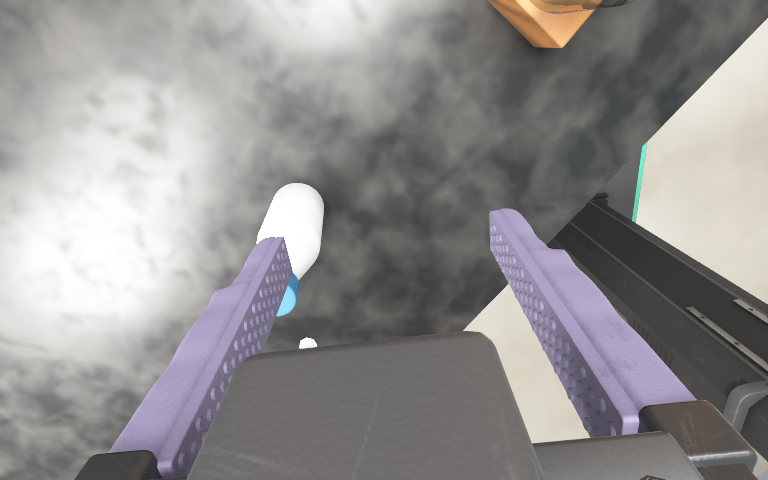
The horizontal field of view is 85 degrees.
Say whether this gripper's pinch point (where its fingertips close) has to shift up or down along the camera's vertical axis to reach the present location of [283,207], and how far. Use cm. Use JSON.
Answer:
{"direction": "up", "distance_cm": 2.6}

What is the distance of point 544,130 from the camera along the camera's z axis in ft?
1.27

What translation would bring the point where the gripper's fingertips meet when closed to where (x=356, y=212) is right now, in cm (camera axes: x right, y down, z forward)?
(-2.8, -2.8, 23.7)

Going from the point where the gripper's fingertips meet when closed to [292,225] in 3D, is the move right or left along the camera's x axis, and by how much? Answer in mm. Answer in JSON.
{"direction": "left", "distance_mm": 68}

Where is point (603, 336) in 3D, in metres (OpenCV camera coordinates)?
(0.047, 0.021, 0.091)

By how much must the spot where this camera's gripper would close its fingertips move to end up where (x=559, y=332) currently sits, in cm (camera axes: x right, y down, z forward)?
(4.0, 2.1, -6.9)

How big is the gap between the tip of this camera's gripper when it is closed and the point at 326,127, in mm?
230

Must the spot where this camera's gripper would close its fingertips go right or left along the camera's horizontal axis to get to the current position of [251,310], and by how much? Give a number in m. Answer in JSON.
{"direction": "left", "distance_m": 0.041}

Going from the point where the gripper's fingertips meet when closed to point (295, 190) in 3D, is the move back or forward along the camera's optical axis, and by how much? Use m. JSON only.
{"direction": "forward", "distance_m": 0.196}

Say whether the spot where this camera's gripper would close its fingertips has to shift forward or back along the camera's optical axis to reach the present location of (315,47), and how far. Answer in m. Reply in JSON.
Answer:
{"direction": "forward", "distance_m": 0.172}

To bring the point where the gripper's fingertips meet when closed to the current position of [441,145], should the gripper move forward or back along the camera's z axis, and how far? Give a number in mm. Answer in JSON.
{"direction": "forward", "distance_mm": 217}

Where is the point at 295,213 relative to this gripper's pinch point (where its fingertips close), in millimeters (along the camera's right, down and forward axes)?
(-69, -21, 150)

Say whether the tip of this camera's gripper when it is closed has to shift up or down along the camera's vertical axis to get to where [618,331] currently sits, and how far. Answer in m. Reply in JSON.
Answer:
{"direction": "down", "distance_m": 0.019}

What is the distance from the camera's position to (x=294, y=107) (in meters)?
0.36

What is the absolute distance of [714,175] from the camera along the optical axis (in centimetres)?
135.6

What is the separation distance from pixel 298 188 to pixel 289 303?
143 millimetres

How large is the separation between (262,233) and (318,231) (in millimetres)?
43

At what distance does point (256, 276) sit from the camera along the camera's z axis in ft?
0.45

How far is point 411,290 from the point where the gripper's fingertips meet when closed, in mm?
288

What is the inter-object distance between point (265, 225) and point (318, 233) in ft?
0.13
